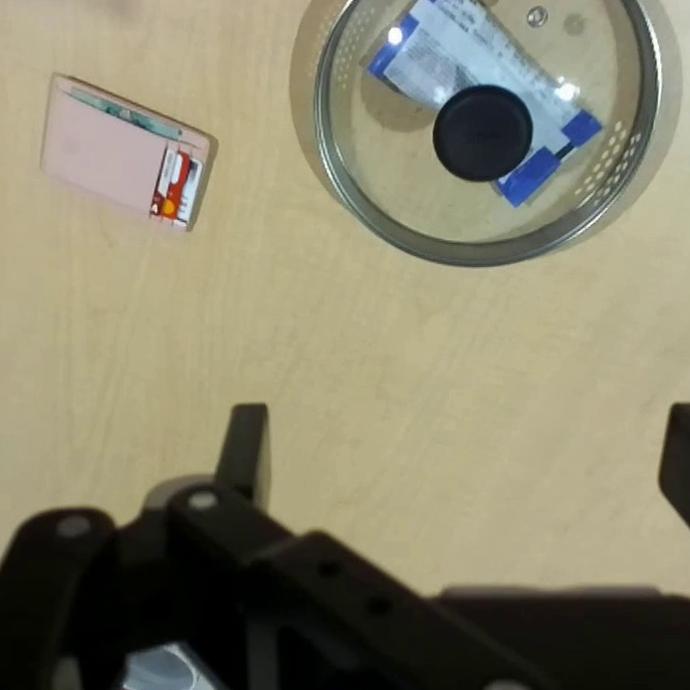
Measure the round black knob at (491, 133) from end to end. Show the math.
Actual span: about 5.3 cm
Endpoints: (433, 133), (532, 133)
Span in pixels = 532 - 433 = 99 px
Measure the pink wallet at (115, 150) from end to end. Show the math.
Actual span: about 11.8 cm
Endpoints: (46, 120), (204, 188)
Span in pixels = sqrt((204 - 46)^2 + (188 - 120)^2) = 172 px
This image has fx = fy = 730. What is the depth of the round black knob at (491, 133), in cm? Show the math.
Depth = focal length * actual span / span in pixels = 730 * 5.3 / 99 = 39.1 cm
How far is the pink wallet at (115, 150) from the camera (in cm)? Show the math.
Depth = focal length * actual span / span in pixels = 730 * 11.8 / 172 = 50.1 cm
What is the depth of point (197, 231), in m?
0.547
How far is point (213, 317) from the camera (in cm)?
58.7
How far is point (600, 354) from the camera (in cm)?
55.3
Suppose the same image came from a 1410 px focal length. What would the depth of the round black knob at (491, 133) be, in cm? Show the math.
Depth = focal length * actual span / span in pixels = 1410 * 5.3 / 99 = 75.5 cm
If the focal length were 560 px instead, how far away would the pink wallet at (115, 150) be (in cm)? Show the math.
Depth = focal length * actual span / span in pixels = 560 * 11.8 / 172 = 38.4 cm
